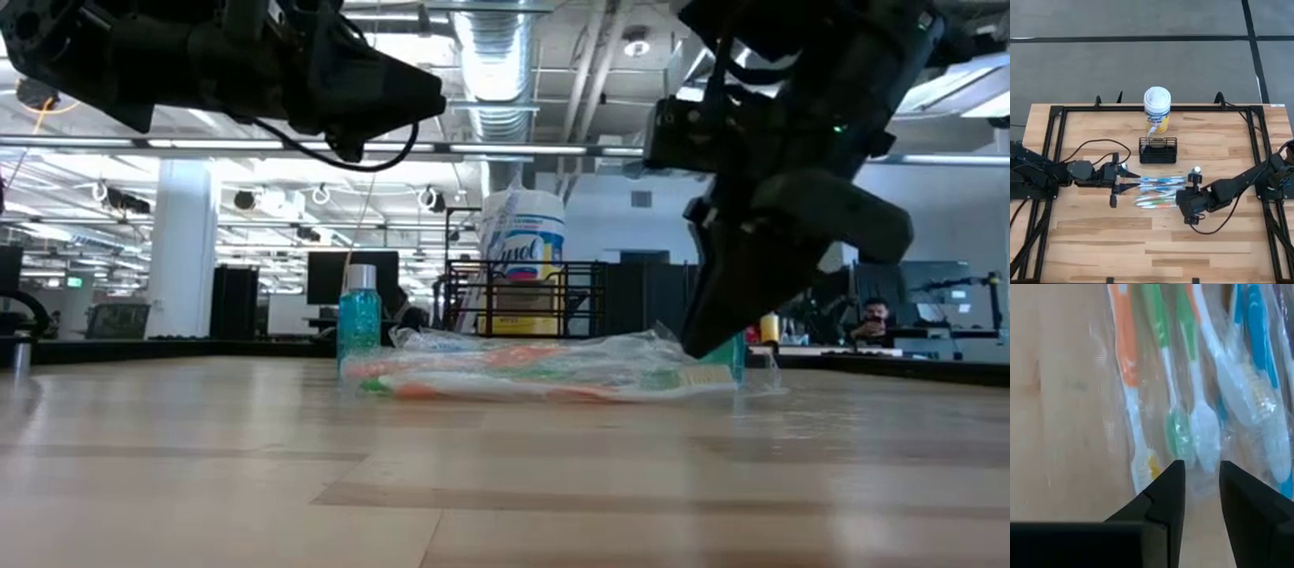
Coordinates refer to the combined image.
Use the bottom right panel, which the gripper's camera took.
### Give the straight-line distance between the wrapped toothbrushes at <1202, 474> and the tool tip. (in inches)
1.1

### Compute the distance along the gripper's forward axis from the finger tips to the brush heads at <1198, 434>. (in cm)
3.0

